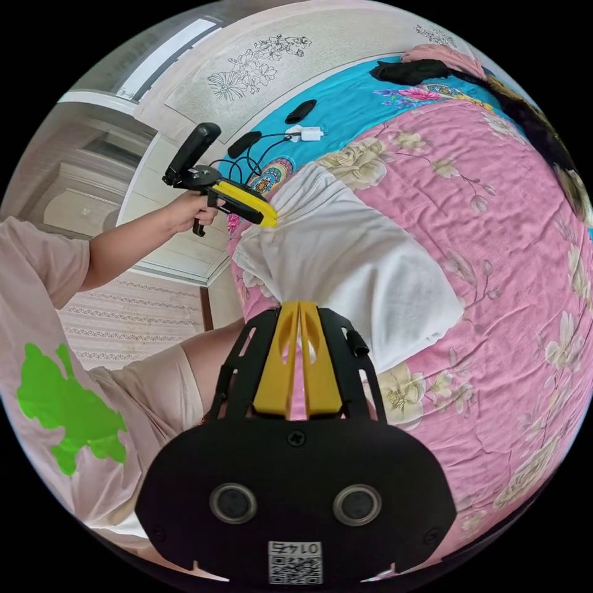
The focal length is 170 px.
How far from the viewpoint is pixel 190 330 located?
54.66 inches

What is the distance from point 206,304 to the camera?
159.6 cm

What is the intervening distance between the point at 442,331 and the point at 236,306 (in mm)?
1379

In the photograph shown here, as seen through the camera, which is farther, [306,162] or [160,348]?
[160,348]

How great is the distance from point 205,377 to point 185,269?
1.376m

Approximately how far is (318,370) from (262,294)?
261mm

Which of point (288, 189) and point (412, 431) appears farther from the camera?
point (288, 189)

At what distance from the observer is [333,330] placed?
0.091 metres

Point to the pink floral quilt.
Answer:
(494,235)

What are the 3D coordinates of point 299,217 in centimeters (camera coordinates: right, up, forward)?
(0.2, 13.7, 25.8)

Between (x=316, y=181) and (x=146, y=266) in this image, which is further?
(x=146, y=266)

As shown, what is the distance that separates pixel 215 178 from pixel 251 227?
0.449ft

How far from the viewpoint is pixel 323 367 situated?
0.073 metres

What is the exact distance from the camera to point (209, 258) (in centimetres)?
138.4

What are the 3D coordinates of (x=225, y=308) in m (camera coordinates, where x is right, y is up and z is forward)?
(-0.647, -0.047, 1.454)

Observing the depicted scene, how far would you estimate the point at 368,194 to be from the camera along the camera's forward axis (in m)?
0.229

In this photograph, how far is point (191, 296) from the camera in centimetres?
151.0

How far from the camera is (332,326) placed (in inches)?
3.68
